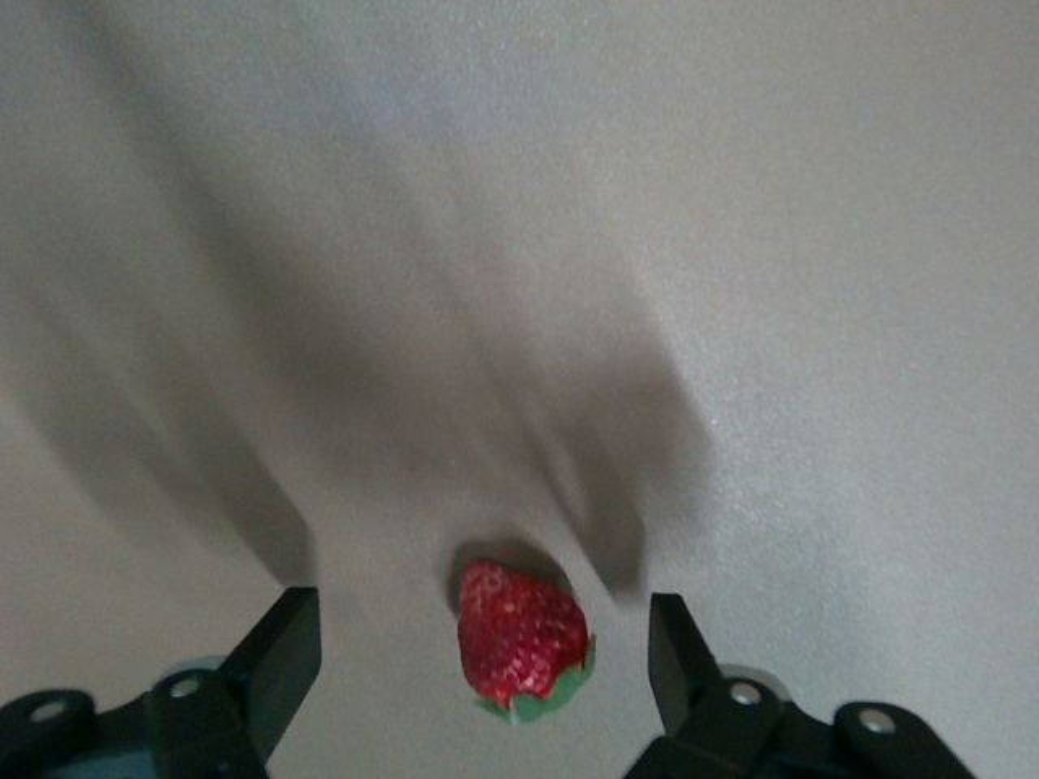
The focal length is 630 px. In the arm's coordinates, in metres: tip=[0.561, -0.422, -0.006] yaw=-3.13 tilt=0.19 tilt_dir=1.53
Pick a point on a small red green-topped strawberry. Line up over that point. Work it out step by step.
Small red green-topped strawberry: at (525, 641)
Spot straight below the gripper: (485, 634)
Offset right in the image ≈ 0.011 m
Offset up in the image ≈ 0.012 m
Image right, in the arm's axes = (cos(yaw), sin(yaw)) = (cos(-3.13), sin(-3.13)) = (-1.000, -0.012)
Image up, in the arm's axes = (-sin(yaw), cos(yaw)) = (0.012, -1.000)
Move = offset right × image right + offset up × image up = 0.011 × (-1.000, -0.012) + 0.012 × (0.012, -1.000) = (-0.011, -0.012) m
Target = tip + move = (0.561, -0.422) + (-0.011, -0.012) = (0.550, -0.434) m
Distance to move = √((-0.011)² + (-0.012)²) = 0.016 m
Lined up already (within 0.02 m)? 0.016 < 0.02, so yes
